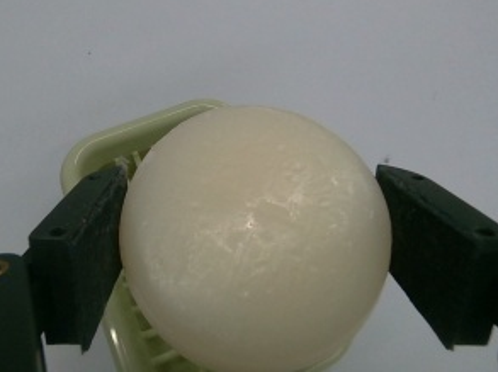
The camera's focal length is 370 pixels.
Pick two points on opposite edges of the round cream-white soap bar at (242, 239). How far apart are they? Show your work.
True size ≈ 6.0 cm
Edges: (121, 239), (390, 239)
Size in pixels = 390 - 121 = 269 px
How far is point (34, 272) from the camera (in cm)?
6.7
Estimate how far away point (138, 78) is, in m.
0.22
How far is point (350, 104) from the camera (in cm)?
21.7
